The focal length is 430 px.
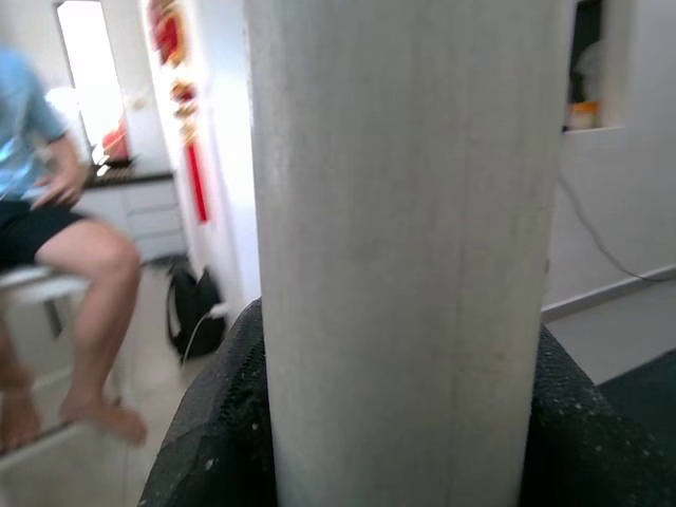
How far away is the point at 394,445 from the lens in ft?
0.175

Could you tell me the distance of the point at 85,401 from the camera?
1014 millimetres

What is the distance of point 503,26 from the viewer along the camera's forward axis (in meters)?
0.047

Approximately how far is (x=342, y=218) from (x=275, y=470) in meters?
0.038

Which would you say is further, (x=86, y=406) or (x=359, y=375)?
(x=86, y=406)

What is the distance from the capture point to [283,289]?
5.5cm

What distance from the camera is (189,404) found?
0.063 m

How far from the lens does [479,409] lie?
5.3 centimetres

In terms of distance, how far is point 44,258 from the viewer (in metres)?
0.949

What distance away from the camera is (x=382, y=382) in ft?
0.171

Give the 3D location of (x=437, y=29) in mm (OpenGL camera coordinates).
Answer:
(11, 24, -47)

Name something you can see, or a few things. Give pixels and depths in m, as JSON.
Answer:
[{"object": "seated person", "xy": [53, 243], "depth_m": 0.947}, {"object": "leg", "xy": [407, 255], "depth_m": 0.051}]

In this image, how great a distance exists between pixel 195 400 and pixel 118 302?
1021 mm

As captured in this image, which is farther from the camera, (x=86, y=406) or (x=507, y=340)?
(x=86, y=406)

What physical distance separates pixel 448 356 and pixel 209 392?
0.113 ft

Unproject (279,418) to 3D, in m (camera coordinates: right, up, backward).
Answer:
(-0.008, -0.023, -0.058)

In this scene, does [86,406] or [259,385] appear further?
[86,406]

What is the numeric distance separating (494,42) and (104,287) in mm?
1049
